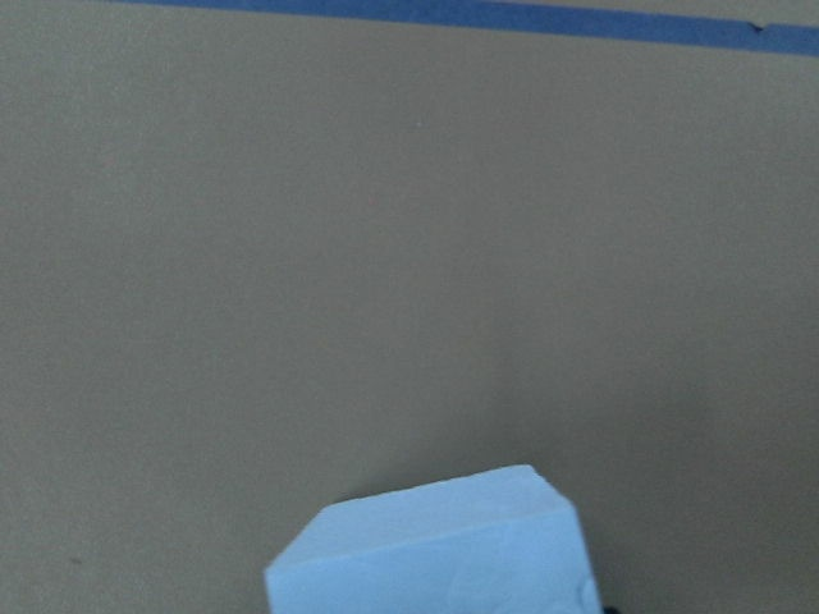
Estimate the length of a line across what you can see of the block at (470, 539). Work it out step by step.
Real size ~ 6.5 cm
Opposite edges: (293, 539), (584, 539)
Size in pixels = 584 - 293 = 291 px
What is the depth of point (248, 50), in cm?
20.1
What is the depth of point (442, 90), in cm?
19.4
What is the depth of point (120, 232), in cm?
19.6
